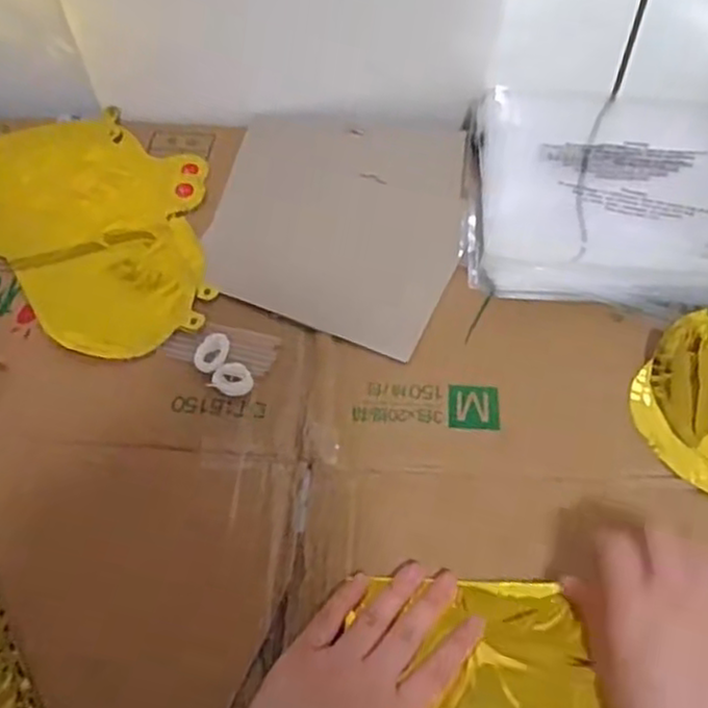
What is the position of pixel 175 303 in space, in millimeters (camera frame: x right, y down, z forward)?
(-131, -37, 546)

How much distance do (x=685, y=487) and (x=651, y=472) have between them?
0.070 ft

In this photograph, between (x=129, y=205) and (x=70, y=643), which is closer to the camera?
(x=70, y=643)

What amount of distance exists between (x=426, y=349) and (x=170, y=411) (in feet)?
0.598

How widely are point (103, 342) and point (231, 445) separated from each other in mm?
128

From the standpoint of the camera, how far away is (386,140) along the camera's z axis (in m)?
0.649

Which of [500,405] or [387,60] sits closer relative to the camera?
[500,405]

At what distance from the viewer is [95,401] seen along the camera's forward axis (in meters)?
0.511

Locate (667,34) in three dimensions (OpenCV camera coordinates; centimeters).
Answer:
(26.7, -27.2, 63.3)

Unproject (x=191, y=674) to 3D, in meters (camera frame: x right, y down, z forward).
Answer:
(-0.091, 0.179, 0.414)

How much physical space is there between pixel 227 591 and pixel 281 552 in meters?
0.039

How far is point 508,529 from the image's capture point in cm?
44.7

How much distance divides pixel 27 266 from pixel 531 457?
0.405 m

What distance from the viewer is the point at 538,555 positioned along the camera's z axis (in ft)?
1.425

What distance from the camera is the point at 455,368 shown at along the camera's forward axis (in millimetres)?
517

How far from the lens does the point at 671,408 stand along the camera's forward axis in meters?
0.488

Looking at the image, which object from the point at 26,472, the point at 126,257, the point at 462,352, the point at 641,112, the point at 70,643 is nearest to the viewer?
the point at 70,643

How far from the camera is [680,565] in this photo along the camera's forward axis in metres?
0.367

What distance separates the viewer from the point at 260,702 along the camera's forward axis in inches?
15.07

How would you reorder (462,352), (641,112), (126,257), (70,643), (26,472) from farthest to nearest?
(641,112), (126,257), (462,352), (26,472), (70,643)

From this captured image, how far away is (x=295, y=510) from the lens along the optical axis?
1.523 feet

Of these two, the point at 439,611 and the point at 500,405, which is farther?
the point at 500,405

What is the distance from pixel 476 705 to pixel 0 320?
1.365 feet
